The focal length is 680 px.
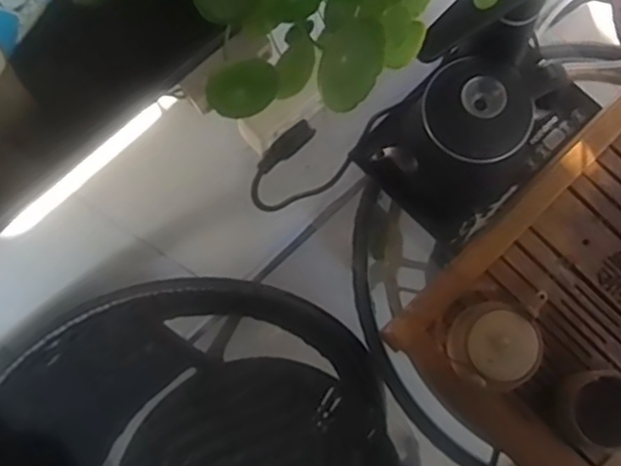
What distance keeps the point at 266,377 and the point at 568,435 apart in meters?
0.450

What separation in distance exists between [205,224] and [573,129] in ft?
2.577

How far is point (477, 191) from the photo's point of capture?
77.4 cm

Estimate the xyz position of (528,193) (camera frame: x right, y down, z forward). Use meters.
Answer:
(0.255, -0.046, 0.774)

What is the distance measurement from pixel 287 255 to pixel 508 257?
0.728 metres

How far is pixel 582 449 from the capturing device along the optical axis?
2.277ft

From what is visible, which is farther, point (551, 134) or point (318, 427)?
point (318, 427)

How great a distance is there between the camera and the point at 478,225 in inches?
30.15

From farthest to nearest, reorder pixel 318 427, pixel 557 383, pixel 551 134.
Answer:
1. pixel 318 427
2. pixel 551 134
3. pixel 557 383

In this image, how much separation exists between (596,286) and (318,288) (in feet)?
2.522

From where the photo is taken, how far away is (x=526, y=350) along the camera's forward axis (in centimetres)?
66.1

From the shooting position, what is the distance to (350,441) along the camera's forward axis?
962mm

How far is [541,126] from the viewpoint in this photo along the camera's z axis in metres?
0.787

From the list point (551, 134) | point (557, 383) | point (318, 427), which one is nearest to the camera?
point (557, 383)

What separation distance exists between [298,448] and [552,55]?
2.096 ft

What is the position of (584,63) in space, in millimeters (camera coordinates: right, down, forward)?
(353, -219, 851)

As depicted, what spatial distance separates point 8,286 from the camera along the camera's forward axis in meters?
1.141

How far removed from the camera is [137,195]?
1.302 metres

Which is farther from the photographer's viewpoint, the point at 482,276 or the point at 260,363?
the point at 260,363

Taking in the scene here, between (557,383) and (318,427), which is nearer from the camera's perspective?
(557,383)

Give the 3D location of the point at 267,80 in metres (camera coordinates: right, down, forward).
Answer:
(-0.024, -0.088, 0.391)

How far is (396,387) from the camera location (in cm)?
77.9

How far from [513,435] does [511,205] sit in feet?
0.846
